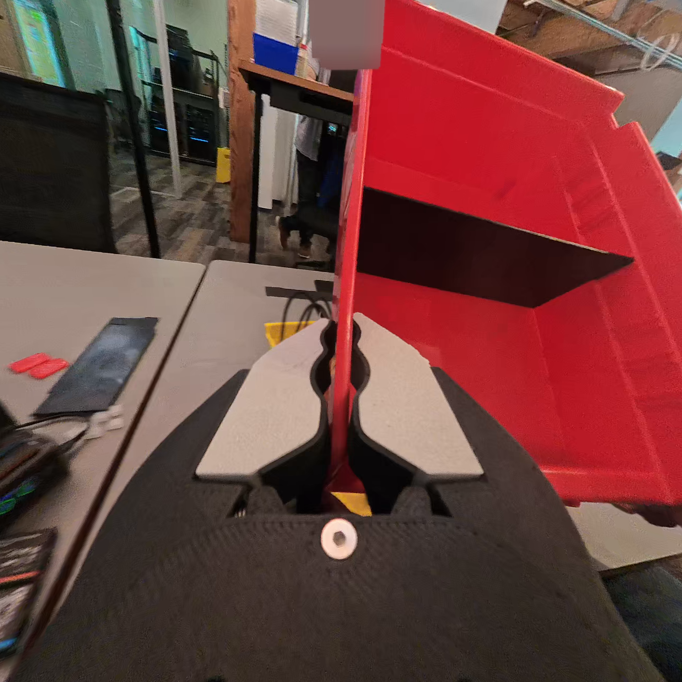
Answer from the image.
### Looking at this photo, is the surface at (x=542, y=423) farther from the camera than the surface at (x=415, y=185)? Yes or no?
No.

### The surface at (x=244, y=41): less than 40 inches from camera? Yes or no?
No.

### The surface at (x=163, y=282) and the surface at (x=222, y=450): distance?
27.2 inches.

